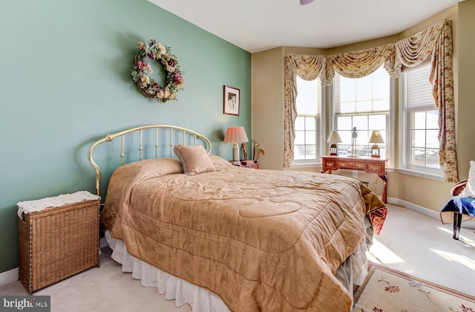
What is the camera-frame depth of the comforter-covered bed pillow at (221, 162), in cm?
316.4
